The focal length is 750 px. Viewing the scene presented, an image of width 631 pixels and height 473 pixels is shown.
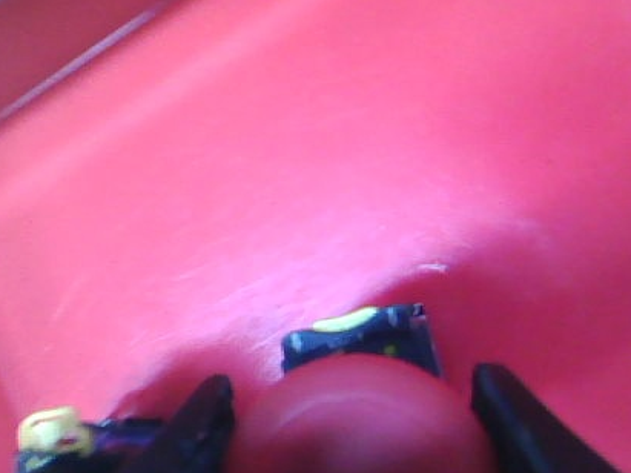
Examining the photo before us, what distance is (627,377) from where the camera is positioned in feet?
0.541

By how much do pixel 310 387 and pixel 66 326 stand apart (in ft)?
0.412

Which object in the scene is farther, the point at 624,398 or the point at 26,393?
the point at 26,393

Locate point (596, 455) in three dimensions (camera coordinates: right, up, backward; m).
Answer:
(0.032, -0.025, -0.086)

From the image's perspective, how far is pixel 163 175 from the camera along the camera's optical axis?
0.200 metres

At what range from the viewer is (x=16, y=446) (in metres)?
0.203

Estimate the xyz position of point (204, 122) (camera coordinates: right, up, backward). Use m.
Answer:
(-0.029, 0.030, -0.198)

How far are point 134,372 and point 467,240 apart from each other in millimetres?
91

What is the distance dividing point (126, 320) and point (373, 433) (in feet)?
0.395

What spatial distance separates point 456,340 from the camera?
17.5 cm

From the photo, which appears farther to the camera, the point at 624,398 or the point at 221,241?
the point at 221,241

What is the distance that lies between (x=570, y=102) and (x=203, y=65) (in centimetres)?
9.4

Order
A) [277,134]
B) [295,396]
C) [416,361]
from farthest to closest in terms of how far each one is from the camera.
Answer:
1. [277,134]
2. [416,361]
3. [295,396]

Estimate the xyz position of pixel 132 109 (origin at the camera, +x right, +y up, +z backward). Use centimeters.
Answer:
(-4.9, 3.4, -20.4)

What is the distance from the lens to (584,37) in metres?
0.174

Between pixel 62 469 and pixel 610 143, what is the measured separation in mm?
137

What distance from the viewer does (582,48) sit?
17.4 cm

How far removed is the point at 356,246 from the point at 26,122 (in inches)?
3.90

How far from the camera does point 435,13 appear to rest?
0.605 ft

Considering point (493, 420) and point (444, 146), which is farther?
point (444, 146)

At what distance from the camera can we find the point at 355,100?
0.188m

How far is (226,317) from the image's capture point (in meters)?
0.191

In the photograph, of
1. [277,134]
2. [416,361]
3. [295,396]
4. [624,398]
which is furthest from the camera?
[277,134]
